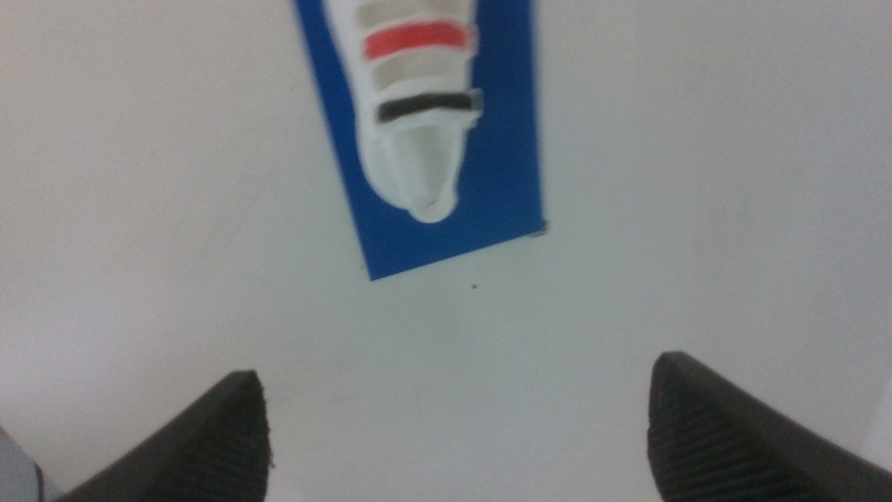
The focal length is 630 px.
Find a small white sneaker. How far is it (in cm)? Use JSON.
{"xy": [404, 39], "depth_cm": 23.2}
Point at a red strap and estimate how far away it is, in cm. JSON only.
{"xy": [443, 34], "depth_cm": 23.8}
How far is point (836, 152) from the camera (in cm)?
39.0
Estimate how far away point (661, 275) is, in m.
0.41
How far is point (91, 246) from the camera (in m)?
0.28
